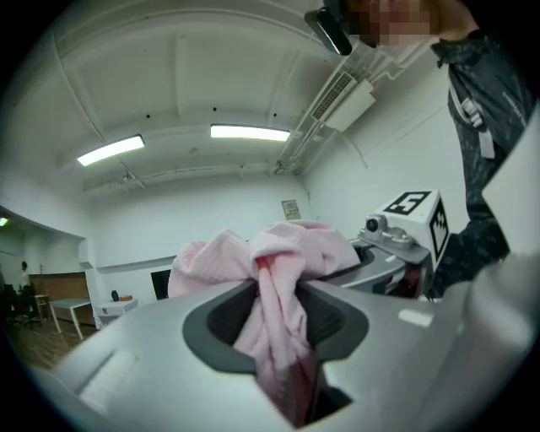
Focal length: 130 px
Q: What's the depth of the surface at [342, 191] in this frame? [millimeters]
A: 2465
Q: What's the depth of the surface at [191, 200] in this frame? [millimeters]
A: 2369
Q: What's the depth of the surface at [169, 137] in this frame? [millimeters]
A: 1555
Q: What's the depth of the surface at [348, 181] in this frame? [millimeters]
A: 2289
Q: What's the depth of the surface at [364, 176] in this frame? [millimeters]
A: 1974
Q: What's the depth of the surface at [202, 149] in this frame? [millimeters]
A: 2099
